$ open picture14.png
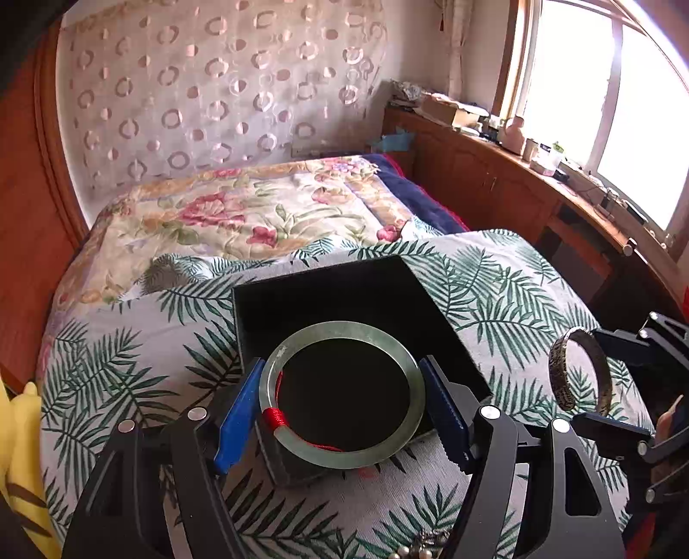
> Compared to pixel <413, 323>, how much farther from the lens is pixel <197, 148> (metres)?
1.244m
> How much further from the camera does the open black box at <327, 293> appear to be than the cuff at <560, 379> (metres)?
0.101m
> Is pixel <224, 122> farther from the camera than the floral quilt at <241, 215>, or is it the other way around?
pixel <224, 122>
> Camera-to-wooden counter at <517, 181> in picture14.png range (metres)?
1.044m
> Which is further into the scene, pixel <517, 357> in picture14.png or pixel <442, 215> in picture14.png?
pixel <442, 215> in picture14.png
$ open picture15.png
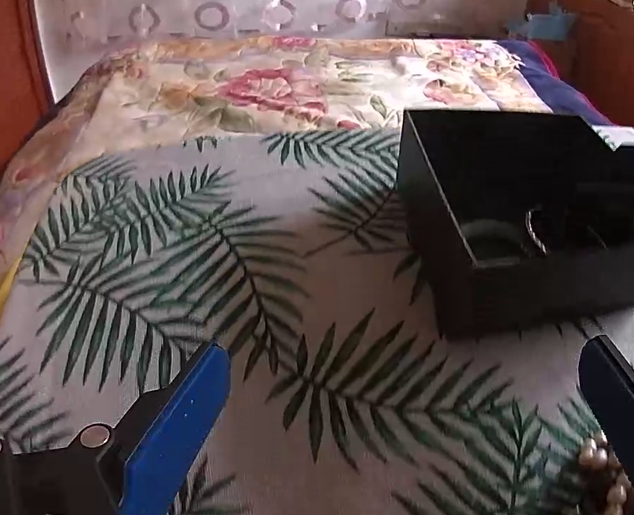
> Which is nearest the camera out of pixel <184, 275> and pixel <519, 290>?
pixel <519, 290>
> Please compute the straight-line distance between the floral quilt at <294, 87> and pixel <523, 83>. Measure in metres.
0.666m
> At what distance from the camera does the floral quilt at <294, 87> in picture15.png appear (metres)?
1.050m
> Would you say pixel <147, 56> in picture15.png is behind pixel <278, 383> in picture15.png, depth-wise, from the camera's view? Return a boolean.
true
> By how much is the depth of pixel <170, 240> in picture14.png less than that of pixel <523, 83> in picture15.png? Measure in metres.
0.373m
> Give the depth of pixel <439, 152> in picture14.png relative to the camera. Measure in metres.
1.456m
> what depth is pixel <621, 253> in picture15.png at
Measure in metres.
0.165m
